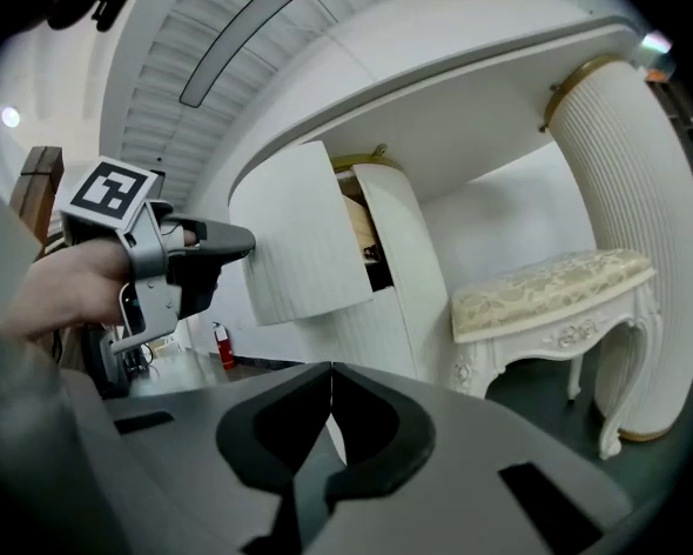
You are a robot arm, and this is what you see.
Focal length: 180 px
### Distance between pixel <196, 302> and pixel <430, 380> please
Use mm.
About 382mm apart.

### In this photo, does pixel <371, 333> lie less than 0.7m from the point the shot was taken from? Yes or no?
Yes

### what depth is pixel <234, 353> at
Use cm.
Estimated at 156.9cm.

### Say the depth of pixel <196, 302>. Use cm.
It's roughly 16.2cm from the lens.

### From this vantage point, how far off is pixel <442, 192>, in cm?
I'd say 58.5cm.

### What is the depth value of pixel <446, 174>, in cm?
About 45.5cm from the camera.

